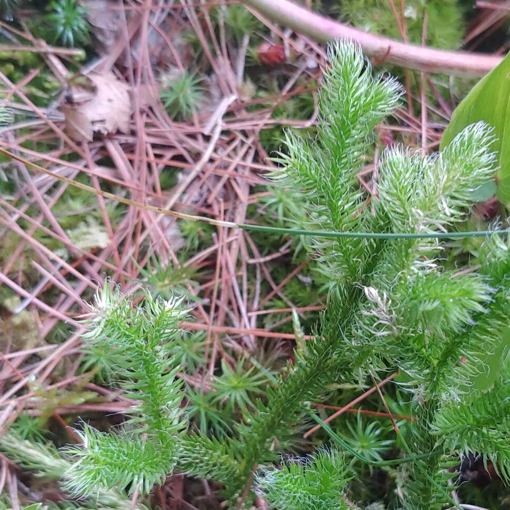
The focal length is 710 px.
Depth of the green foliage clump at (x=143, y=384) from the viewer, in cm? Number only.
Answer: 11.8
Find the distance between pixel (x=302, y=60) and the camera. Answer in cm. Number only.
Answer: 18.7
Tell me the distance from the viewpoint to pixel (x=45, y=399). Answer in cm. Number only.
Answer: 15.3
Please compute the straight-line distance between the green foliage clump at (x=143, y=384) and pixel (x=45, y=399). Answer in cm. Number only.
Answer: 4.7
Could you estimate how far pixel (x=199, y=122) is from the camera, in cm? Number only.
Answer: 18.4
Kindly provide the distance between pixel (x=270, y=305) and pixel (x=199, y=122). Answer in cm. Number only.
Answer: 5.3
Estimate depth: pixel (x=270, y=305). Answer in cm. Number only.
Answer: 17.1
